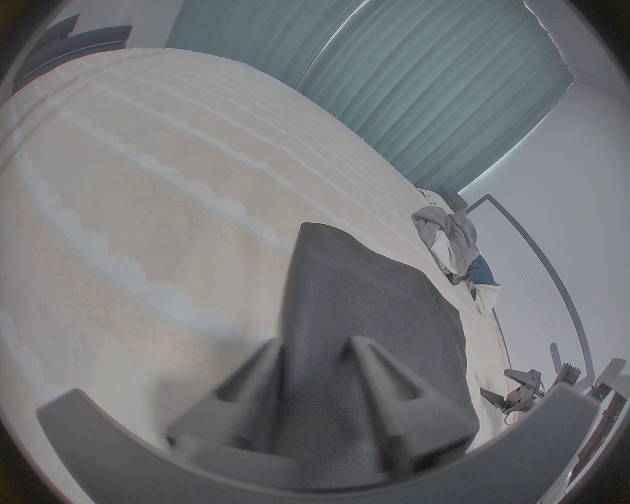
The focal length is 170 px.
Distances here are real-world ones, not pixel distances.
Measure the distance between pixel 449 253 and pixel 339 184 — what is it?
13.22 inches

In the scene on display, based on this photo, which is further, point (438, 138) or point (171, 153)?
point (438, 138)

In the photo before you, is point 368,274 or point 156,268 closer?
point 156,268

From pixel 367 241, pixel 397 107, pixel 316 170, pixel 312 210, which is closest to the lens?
pixel 312 210

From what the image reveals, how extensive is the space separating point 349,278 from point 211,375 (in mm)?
115

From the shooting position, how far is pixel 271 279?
0.112m

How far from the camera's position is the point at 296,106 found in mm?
487

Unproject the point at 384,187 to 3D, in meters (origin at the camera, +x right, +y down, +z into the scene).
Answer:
(0.195, -0.181, 0.455)

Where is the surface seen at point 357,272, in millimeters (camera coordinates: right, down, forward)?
(37, 18, 152)

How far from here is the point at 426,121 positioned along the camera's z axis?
1.031 m

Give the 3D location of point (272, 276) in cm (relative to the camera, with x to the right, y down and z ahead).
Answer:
(-2.8, 1.6, 11.3)

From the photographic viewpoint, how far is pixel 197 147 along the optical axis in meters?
0.134

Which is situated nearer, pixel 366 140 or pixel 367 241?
pixel 367 241

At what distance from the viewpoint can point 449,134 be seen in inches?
41.02

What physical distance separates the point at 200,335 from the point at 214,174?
12.6 centimetres

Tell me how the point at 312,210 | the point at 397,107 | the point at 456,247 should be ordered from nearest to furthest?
the point at 312,210 → the point at 456,247 → the point at 397,107

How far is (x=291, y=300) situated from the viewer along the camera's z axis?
109mm

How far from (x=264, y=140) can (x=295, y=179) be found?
0.269 feet

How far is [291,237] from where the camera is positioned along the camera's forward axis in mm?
143

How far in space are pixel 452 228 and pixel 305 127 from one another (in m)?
0.471

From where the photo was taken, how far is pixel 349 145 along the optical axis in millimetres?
531

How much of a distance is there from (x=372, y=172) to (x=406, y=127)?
114.0 cm

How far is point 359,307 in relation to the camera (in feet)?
0.430
